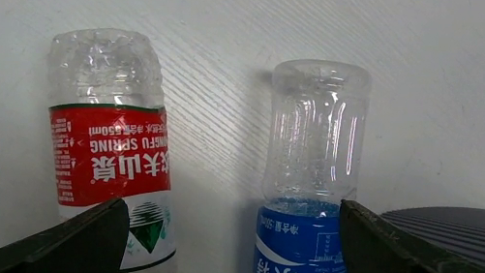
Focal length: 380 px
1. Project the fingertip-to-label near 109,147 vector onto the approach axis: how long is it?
1.8 inches.
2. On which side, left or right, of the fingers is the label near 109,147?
Left.
